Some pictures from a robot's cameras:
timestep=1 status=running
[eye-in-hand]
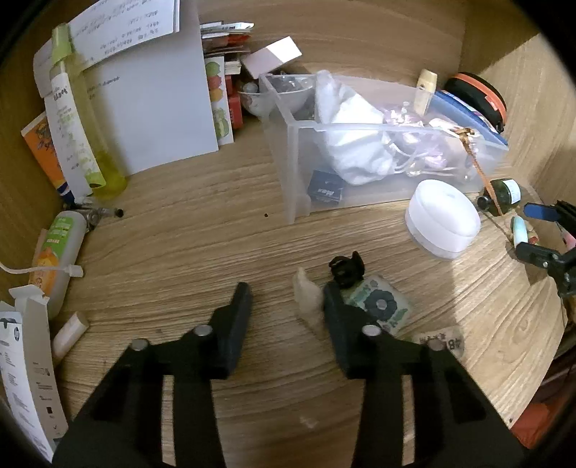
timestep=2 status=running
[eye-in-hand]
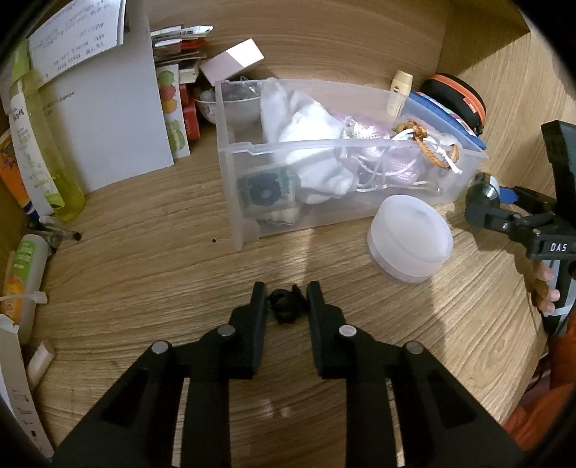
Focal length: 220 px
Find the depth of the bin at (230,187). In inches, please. 4.2in
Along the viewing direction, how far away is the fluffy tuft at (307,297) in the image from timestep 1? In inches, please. 4.6in
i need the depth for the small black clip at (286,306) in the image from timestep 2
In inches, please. 4.5in
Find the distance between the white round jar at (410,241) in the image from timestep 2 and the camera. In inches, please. 5.0in
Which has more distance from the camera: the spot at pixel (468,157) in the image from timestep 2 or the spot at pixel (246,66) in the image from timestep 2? The spot at pixel (246,66) in the image from timestep 2
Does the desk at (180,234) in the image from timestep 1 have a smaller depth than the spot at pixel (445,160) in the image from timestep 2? Nope
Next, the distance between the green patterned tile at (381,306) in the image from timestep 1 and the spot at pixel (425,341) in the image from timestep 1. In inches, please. 1.4in
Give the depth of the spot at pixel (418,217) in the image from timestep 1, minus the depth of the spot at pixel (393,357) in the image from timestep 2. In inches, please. 3.1in
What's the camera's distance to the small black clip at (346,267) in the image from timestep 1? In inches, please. 4.9in
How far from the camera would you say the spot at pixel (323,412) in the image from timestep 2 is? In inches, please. 3.4in
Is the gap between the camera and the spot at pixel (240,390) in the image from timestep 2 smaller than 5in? Yep
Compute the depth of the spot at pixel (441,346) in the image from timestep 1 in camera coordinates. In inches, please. 2.4in
